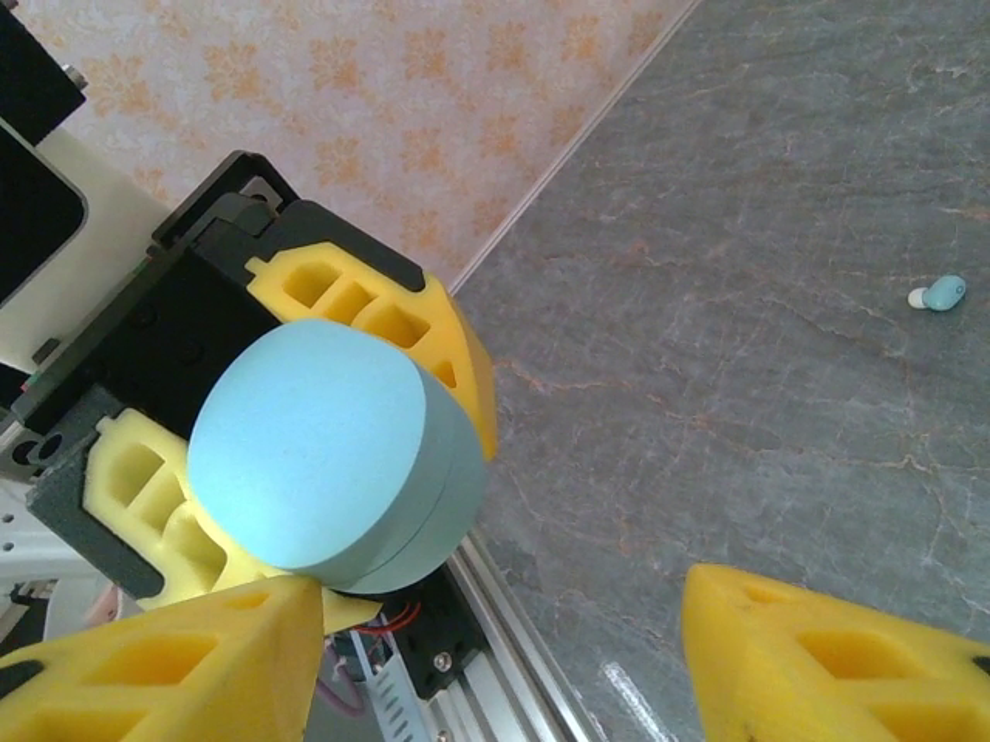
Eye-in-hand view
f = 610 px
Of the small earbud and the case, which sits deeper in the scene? small earbud
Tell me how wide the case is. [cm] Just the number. 3.8
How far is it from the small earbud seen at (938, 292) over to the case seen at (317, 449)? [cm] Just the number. 38.2
